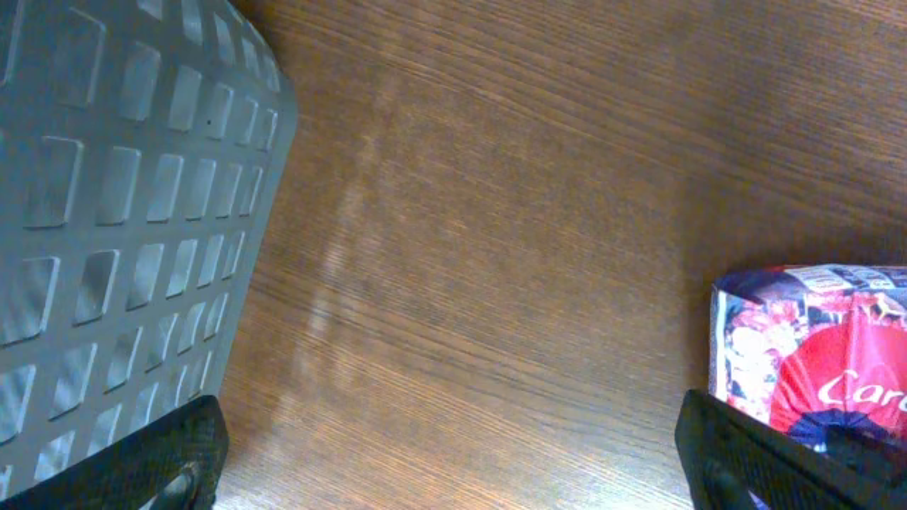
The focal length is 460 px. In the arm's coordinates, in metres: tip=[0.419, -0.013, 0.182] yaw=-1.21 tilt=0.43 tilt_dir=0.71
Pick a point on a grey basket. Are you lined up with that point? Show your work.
Grey basket: at (149, 104)
Where the gripper would land: (499, 295)
Error right in the picture ≈ -0.115 m
Error up in the picture ≈ 0.082 m
Picture right, in the arm's axes = (cos(yaw), sin(yaw)) = (cos(-1.21), sin(-1.21)) = (0.353, -0.936)
Picture up, in the arm's axes = (-sin(yaw), cos(yaw)) = (0.936, 0.353)
Move = error right · picture right + error up · picture up = -0.115 · (0.353, -0.936) + 0.082 · (0.936, 0.353) = (0.036, 0.137) m
New position = tip + move = (0.419, -0.013) + (0.036, 0.137) = (0.455, 0.124) m
Distance to move = √(0.036² + 0.137²) = 0.142 m
Lined up (within 0.02 m)? 0.142 ≥ 0.02, so no
